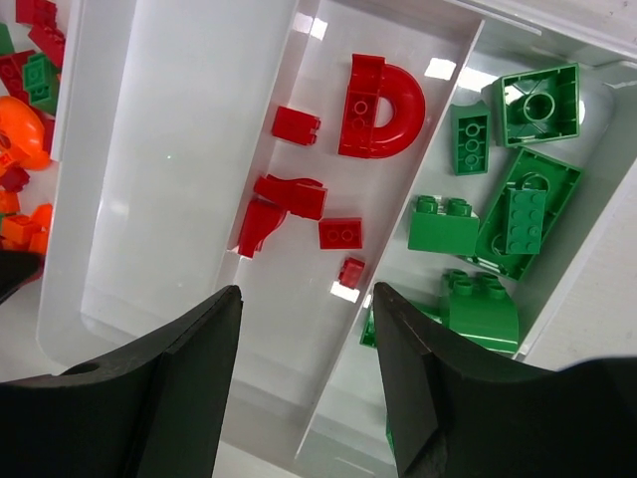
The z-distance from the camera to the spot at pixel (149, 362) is 76 millimeters.
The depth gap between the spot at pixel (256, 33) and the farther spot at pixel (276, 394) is 57 millimeters.
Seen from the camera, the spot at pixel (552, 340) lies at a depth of 233 millimeters.
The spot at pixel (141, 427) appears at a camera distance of 67 millimeters.
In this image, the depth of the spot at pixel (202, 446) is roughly 100 millimeters.
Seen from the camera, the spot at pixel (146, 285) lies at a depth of 266 millimeters.
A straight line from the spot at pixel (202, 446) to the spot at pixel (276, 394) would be 178 millimeters long.
